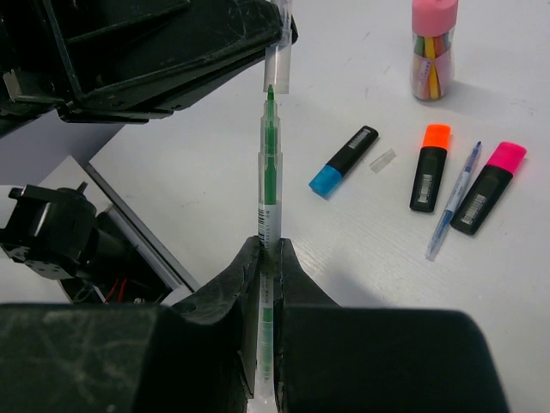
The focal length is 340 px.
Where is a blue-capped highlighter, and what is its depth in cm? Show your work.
Location: (342, 163)
Opposite edges: (316, 193), (372, 128)
Apparent size = √((372 - 316)² + (193 - 128)²) = 86 px
Actual size ≈ 10.6 cm
Depth = focal length · actual size / apparent size = 340 · 10.6 / 86 = 41.9 cm
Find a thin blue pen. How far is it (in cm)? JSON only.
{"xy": [461, 185], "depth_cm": 34.0}
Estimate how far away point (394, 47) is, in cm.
47.8
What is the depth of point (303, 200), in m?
0.407
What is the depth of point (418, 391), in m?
0.029
